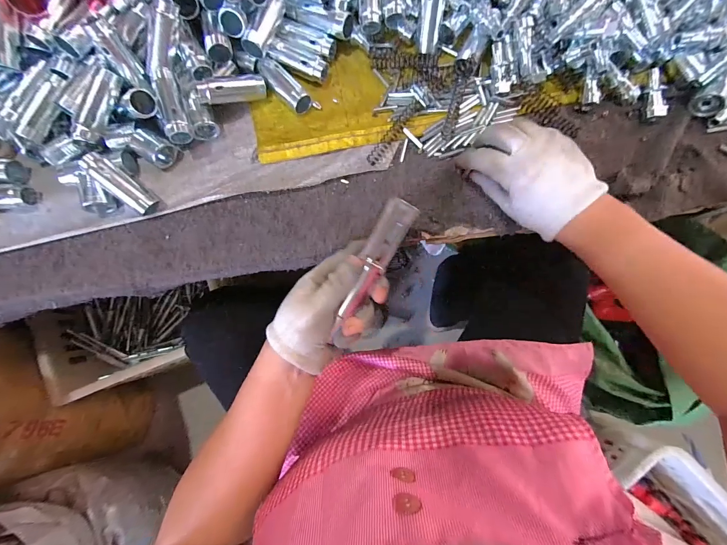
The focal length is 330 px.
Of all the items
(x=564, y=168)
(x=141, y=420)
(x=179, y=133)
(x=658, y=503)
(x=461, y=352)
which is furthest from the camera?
(x=141, y=420)

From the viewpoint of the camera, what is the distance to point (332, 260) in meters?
0.30

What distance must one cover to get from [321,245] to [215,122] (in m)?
0.18

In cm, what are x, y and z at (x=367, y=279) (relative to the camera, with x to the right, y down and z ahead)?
(0.4, 0.6, 28.9)

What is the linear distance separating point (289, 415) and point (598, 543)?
229 millimetres

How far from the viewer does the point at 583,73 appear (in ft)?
1.17

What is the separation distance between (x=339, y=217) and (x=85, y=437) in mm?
794

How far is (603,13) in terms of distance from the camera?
32.8 cm

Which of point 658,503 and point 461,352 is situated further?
point 658,503

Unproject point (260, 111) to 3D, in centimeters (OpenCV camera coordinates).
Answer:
(-11.6, -18.1, 36.7)

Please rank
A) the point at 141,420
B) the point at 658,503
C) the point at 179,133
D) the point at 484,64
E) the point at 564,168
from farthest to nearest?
the point at 141,420 > the point at 658,503 > the point at 484,64 > the point at 179,133 > the point at 564,168

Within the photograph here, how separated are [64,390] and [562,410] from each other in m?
0.87

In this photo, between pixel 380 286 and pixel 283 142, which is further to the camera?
pixel 283 142

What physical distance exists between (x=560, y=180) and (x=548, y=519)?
0.796ft

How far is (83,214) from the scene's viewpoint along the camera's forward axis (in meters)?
0.34

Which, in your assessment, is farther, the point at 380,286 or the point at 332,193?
the point at 332,193

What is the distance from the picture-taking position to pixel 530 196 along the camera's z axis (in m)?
0.28

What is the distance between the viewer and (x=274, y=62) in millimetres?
359

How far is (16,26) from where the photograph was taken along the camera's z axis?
32.2 centimetres

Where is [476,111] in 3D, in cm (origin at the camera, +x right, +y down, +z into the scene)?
(12.3, -17.6, 35.8)

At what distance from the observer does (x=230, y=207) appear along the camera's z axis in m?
0.35

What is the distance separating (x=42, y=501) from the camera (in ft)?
1.98

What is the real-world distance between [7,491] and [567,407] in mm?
954
